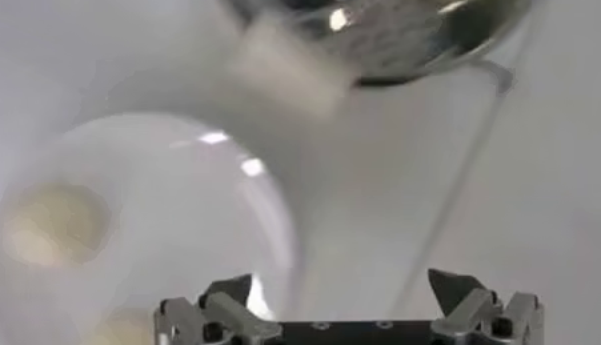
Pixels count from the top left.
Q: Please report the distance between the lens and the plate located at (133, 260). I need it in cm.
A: About 48.8 cm.
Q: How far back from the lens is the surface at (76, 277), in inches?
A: The camera is 18.7 in from the surface at (76, 277).
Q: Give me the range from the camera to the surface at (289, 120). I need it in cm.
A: I'd estimate 52.9 cm.
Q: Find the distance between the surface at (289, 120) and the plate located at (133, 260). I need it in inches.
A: About 9.3 in.
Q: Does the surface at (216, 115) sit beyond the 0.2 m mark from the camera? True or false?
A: True.
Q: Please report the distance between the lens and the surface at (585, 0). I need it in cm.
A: About 62.4 cm.
